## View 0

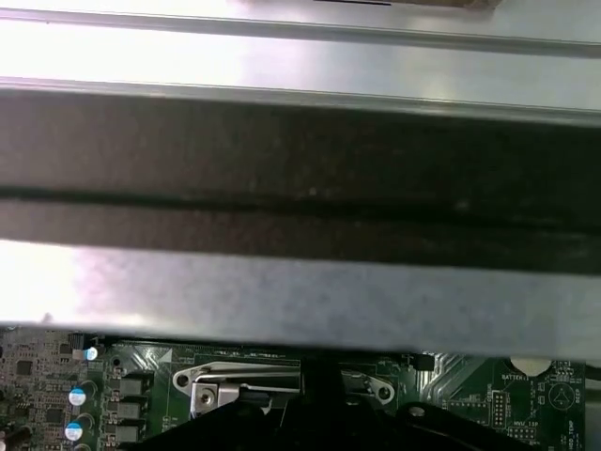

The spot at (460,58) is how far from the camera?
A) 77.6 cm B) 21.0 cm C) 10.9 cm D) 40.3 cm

B

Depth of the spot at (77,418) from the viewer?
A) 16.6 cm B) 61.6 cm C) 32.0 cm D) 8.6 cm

A

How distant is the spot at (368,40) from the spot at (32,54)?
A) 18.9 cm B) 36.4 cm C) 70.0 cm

A

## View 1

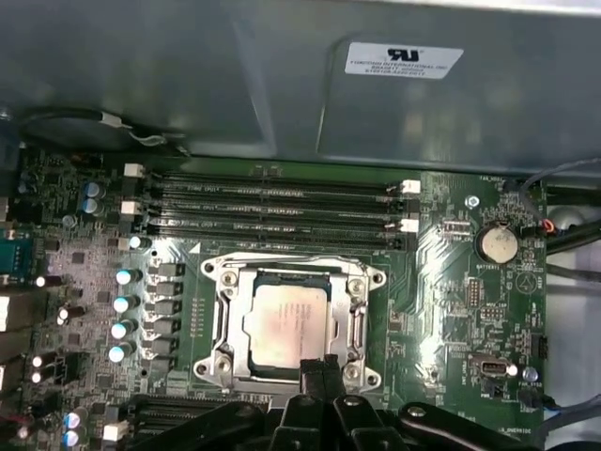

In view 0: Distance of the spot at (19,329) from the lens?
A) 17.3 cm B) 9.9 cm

A

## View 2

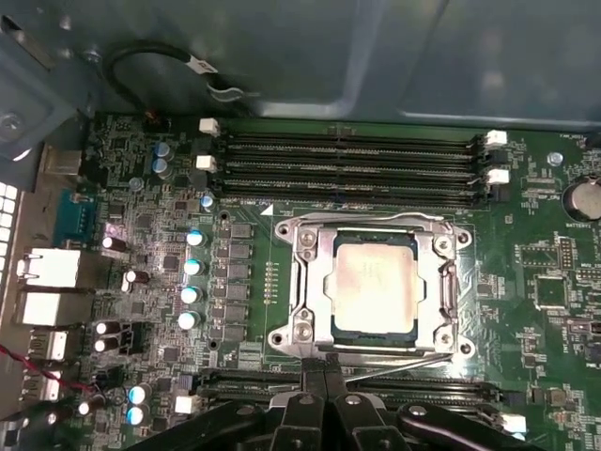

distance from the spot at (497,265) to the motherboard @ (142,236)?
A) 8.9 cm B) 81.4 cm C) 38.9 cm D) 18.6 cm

D

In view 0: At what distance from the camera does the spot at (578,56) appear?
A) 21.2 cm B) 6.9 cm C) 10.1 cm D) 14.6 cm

A

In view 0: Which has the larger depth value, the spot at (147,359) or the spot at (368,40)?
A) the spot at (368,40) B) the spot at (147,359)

A

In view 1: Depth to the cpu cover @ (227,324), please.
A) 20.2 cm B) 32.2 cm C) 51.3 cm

A

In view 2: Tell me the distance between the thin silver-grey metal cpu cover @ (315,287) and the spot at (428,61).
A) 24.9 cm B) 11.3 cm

B

